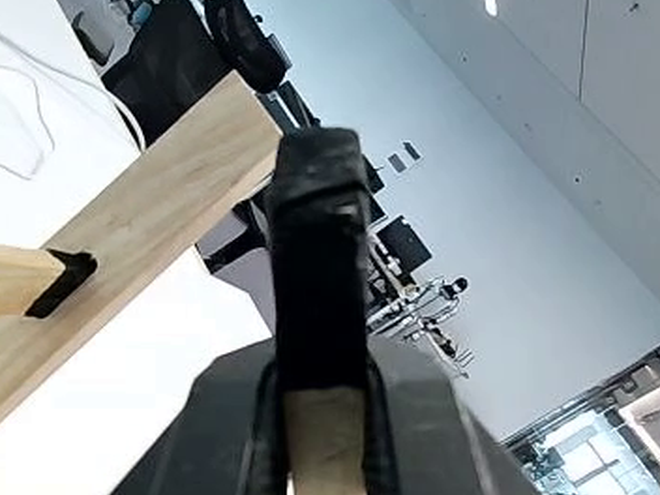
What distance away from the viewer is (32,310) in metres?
0.205

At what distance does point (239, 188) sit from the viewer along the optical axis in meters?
0.230

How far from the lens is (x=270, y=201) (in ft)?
0.239

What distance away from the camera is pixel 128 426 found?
40.9cm

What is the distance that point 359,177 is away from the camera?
75 mm

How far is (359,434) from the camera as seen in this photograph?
8.0cm

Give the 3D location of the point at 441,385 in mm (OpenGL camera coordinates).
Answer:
(15, -19, -75)

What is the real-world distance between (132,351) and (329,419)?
44.7 cm

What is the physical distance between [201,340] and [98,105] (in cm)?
45.5

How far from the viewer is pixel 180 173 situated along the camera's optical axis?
0.225m

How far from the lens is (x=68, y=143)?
0.680 meters

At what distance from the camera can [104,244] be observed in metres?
0.220

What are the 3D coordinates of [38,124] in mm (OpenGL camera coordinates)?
(-324, 134, -647)

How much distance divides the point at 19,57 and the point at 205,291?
366 millimetres

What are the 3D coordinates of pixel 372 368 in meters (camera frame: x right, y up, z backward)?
(0.006, -0.017, -0.080)
